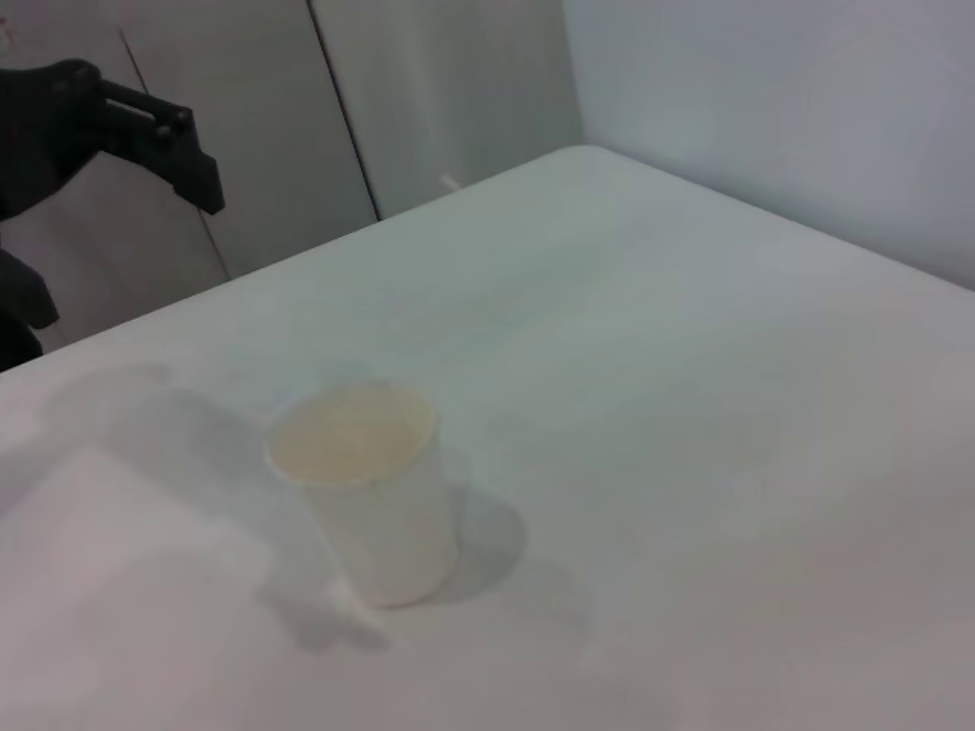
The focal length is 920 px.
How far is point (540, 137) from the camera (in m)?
1.010
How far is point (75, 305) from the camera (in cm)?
142.8
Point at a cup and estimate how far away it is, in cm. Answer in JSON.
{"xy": [357, 448], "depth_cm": 39.5}
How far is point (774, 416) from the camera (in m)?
0.461
